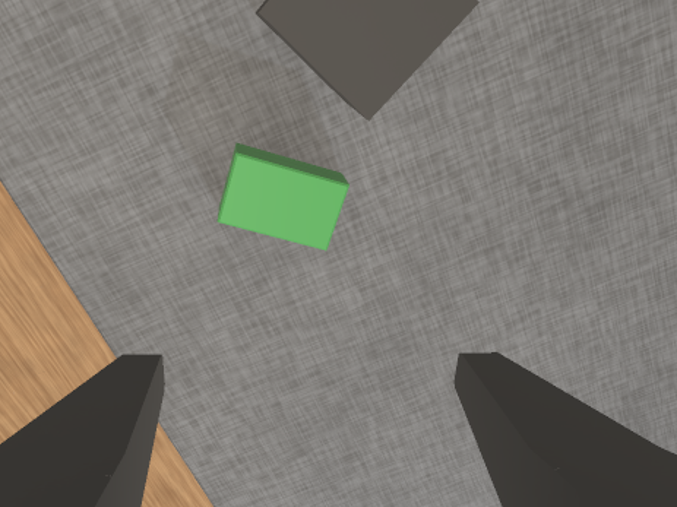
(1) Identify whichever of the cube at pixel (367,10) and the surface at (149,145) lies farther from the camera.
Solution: The surface at (149,145) is farther.
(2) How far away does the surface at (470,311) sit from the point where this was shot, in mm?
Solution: Its depth is about 357 mm.
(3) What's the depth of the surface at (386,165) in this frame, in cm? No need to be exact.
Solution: It's roughly 32 cm from the lens.
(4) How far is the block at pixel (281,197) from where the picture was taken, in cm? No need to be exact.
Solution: Its depth is about 29 cm.
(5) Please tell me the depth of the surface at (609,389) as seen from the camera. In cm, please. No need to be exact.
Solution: 39 cm or so.
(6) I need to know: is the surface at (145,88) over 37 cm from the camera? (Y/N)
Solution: N
